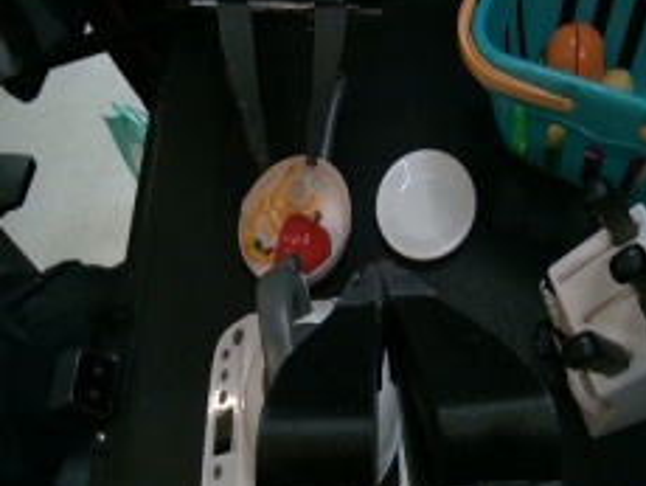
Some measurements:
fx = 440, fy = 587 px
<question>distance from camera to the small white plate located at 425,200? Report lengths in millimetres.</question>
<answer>461 mm.</answer>
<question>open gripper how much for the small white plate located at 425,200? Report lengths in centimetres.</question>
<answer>10.0 cm.</answer>
